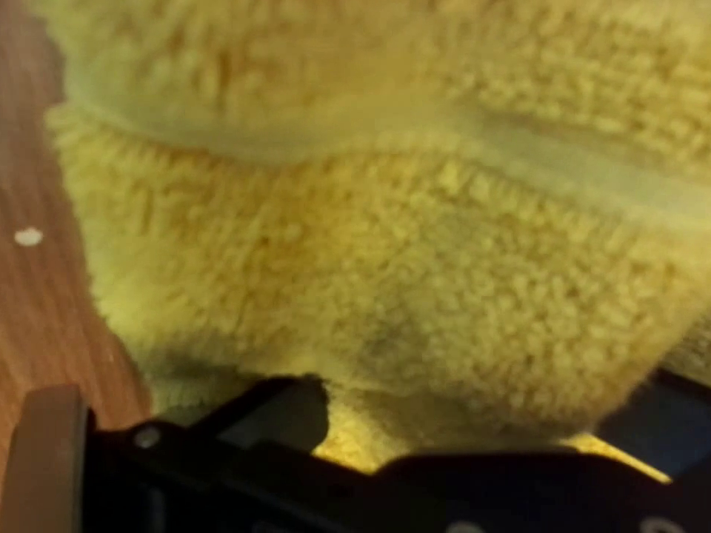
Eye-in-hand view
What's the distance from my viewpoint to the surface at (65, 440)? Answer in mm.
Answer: Looks like 93mm.
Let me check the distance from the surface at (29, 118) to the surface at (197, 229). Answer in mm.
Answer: 37mm or so.
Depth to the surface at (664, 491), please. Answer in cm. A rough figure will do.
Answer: Around 8cm.
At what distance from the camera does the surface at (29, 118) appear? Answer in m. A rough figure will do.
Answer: Somewhere near 0.10m.
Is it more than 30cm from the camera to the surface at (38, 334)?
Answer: no
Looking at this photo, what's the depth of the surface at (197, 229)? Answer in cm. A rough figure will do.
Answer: Approximately 10cm.
